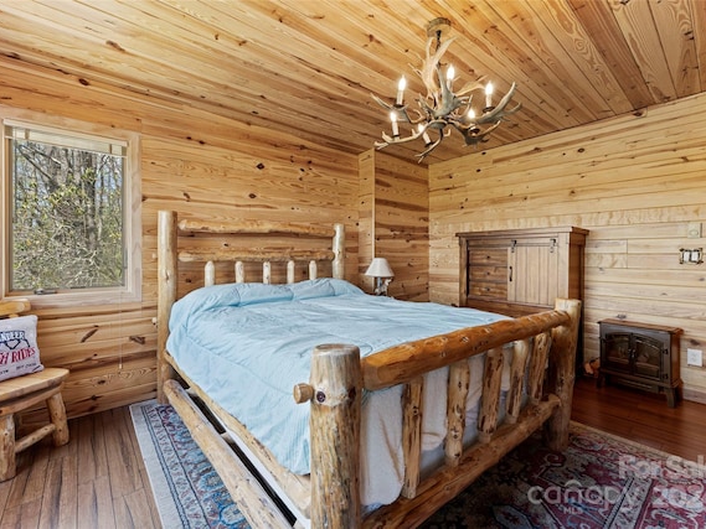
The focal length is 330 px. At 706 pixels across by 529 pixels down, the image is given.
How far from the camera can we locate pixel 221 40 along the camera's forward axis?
203 cm

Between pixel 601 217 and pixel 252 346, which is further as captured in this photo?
pixel 601 217

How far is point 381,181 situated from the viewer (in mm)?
4093

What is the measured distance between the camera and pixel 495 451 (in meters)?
1.53

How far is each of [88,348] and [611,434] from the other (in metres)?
3.74

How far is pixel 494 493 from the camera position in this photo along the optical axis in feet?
5.42

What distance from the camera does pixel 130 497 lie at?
1.62 metres

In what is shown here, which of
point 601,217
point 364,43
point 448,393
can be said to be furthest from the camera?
point 601,217

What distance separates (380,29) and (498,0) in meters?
0.63

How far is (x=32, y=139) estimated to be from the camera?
2.31 metres

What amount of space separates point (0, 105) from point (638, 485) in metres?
4.40

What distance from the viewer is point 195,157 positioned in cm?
294

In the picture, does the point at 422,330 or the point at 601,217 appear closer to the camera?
the point at 422,330

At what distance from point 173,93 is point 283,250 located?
1.61 meters

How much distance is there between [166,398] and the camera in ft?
8.65

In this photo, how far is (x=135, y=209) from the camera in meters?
2.65

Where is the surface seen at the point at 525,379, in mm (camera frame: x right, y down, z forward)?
(954, 639, 1842)

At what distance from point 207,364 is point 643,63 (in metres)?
3.47

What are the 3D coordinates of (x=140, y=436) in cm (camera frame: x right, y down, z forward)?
(-140, 114, 217)

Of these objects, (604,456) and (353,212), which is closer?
(604,456)

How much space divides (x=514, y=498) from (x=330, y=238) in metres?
2.86

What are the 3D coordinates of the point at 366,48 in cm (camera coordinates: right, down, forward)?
(9, -139, 213)

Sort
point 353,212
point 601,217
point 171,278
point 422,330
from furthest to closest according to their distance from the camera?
point 353,212, point 601,217, point 171,278, point 422,330
